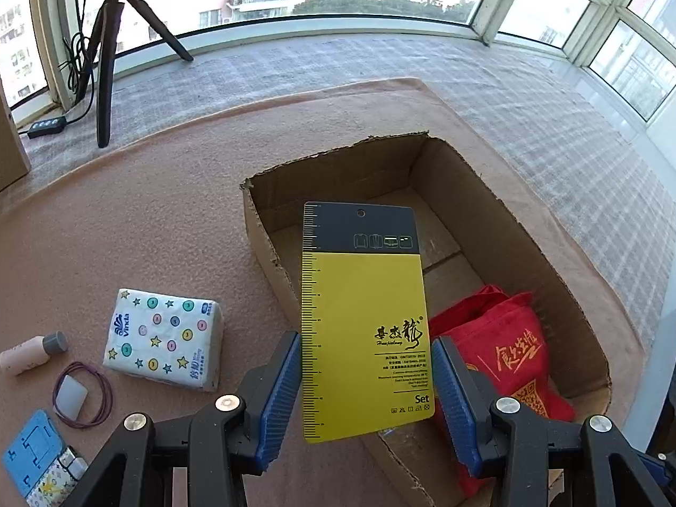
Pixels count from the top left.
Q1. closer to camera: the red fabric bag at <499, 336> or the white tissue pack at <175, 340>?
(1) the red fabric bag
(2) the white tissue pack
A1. (2) the white tissue pack

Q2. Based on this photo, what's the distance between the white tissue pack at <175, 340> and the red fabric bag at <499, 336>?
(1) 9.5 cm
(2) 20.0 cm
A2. (2) 20.0 cm

